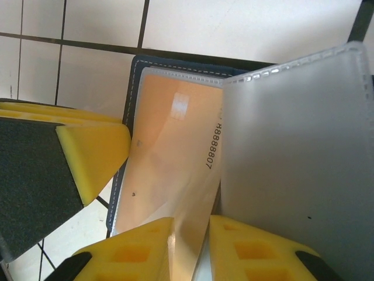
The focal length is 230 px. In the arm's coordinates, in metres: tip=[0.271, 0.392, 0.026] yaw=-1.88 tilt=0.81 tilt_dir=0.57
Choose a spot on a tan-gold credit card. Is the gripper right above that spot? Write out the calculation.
Tan-gold credit card: at (169, 146)
Spot straight below the gripper: (196, 226)
Offset right in the picture ≈ -0.015 m
Offset up in the picture ≈ 0.033 m
Picture right, in the arm's axes = (cos(yaw), sin(yaw)) = (cos(-1.88), sin(-1.88)) = (-0.304, -0.953)
Picture up, in the arm's axes = (-sin(yaw), cos(yaw)) = (0.953, -0.304)
Move = offset right × picture right + offset up × picture up = -0.015 × (-0.304, -0.953) + 0.033 × (0.953, -0.304) = (0.036, 0.004) m
New position = tip + move = (0.271, 0.392) + (0.036, 0.004) = (0.307, 0.396) m
Length of the move = √(0.036² + 0.004²) = 0.036 m
Lined up (within 0.02 m)? 0.036 ≥ 0.02, so no
